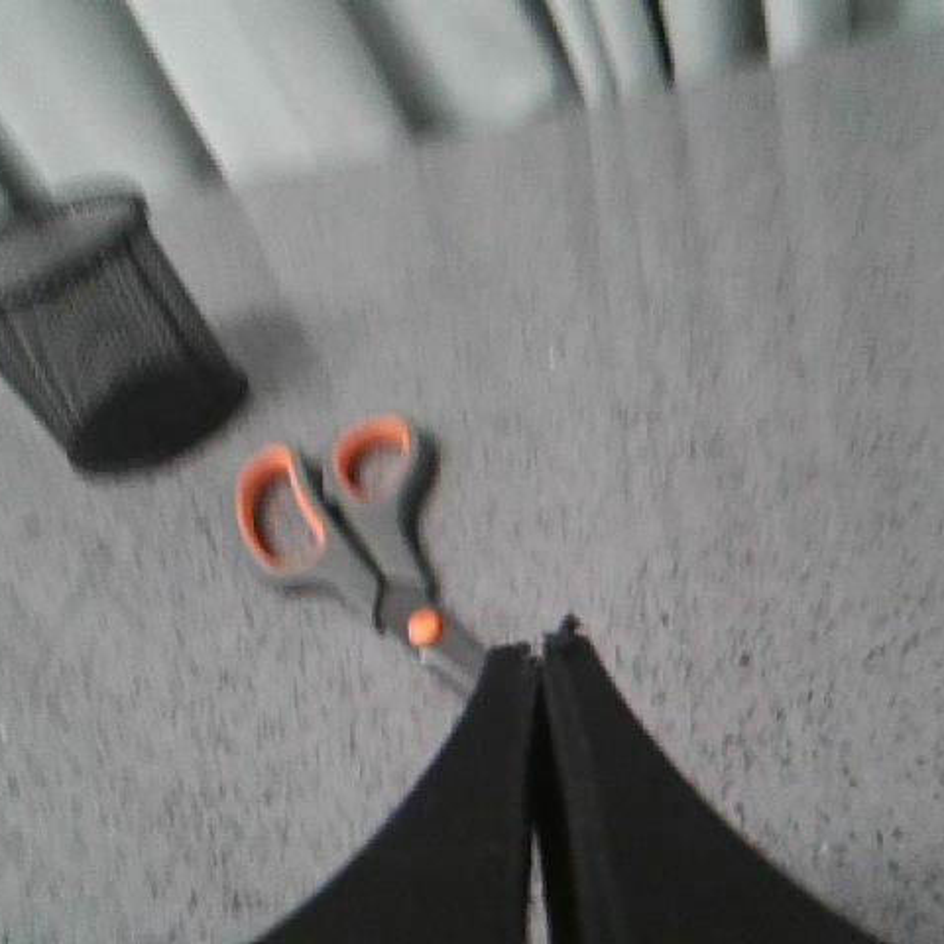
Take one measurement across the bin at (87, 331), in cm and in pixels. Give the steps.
Real span ≈ 7.8 cm
Edge pixels: (9, 383), (179, 281)
Span in the image = √((179 − 9)² + (383 − 281)²) = 198 px
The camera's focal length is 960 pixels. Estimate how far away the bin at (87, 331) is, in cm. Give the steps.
Distance from the camera = focal length × real span ÷ span in the image = 960 × 7.8 ÷ 198 = 37.8 cm
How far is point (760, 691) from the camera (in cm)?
25.3
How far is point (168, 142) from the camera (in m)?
0.64
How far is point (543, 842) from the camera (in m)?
0.09
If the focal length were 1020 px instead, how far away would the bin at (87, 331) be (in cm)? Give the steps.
Distance from the camera = focal length × real span ÷ span in the image = 1020 × 7.8 ÷ 198 = 40.2 cm
